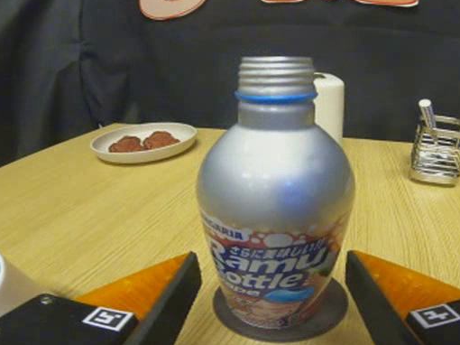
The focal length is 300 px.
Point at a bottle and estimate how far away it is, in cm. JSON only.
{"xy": [274, 200], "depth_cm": 10.6}
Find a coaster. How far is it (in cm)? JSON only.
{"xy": [329, 315], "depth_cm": 17.3}
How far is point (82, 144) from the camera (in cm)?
59.9
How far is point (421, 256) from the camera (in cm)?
24.0
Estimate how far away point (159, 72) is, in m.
0.81
